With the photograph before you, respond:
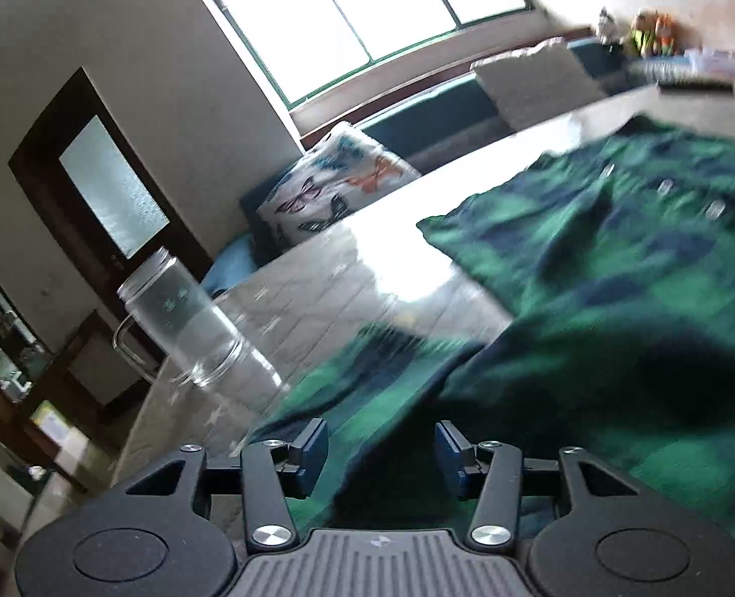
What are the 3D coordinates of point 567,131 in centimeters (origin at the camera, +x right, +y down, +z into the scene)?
(28.6, -25.3, 45.5)

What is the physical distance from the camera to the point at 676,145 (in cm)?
27.7

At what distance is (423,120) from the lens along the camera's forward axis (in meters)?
1.682

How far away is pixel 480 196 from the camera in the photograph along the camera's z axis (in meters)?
0.383

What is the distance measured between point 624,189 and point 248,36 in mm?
2735

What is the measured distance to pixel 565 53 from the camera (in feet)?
4.609

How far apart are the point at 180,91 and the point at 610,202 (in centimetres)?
208.5

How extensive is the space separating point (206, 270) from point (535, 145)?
205.8cm

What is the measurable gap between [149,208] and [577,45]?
277.8cm

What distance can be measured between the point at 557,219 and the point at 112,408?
3.206 m

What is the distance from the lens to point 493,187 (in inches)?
15.57

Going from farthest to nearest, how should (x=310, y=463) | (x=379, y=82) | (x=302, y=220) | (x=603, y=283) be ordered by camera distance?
(x=379, y=82), (x=302, y=220), (x=603, y=283), (x=310, y=463)

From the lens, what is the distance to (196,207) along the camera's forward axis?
6.271 ft

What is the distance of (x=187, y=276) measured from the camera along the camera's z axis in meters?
0.372

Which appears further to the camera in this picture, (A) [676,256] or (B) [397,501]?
(A) [676,256]

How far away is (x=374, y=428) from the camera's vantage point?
17.8 centimetres

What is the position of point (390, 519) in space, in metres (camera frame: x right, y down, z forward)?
(0.009, 0.097, 0.145)

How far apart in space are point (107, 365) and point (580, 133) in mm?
2936

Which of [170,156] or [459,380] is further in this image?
[170,156]

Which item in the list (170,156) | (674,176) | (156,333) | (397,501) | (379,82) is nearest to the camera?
(397,501)

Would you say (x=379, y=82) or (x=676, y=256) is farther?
(x=379, y=82)

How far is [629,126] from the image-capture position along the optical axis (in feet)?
1.121

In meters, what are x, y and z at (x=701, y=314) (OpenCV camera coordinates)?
(0.164, 0.002, 0.131)
